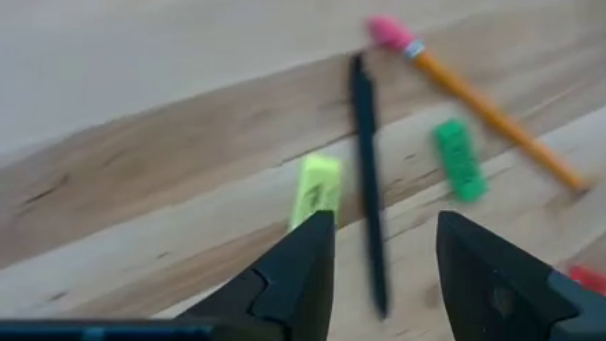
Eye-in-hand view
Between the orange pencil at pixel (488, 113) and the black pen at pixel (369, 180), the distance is 3.7 in.
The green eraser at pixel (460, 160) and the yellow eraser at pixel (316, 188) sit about 3.7 in from each other.
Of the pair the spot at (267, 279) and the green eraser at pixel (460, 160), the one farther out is the green eraser at pixel (460, 160).
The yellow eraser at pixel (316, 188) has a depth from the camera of 9.4 in.
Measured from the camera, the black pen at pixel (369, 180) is 9.6 in away.
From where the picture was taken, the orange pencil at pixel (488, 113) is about 10.7 in away.
